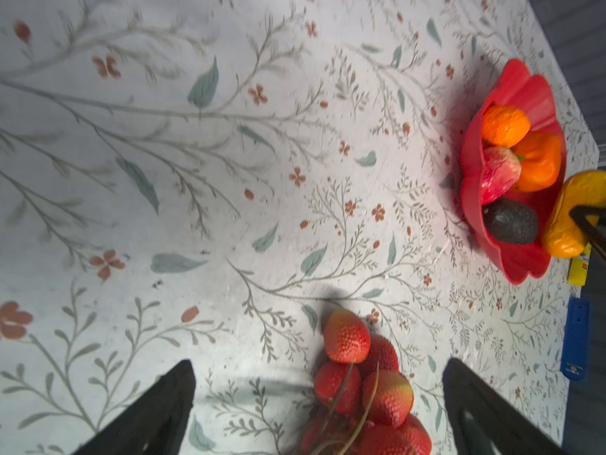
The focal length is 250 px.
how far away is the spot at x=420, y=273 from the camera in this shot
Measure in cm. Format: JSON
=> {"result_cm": 28.1}
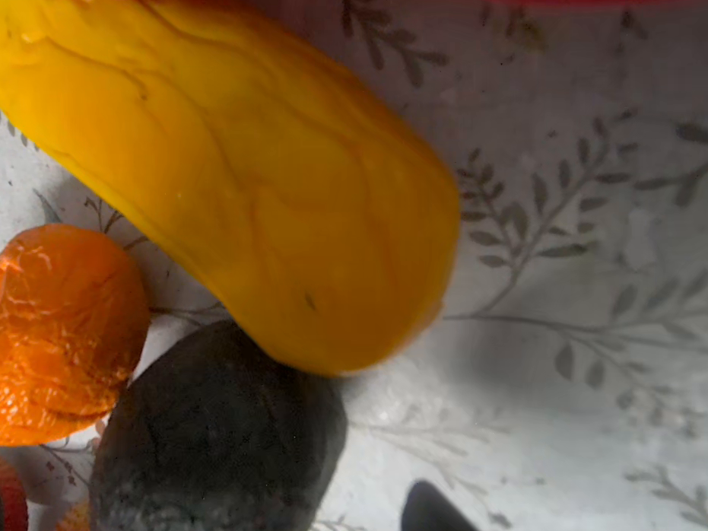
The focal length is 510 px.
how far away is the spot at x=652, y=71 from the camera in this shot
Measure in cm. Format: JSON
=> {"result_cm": 10.5}
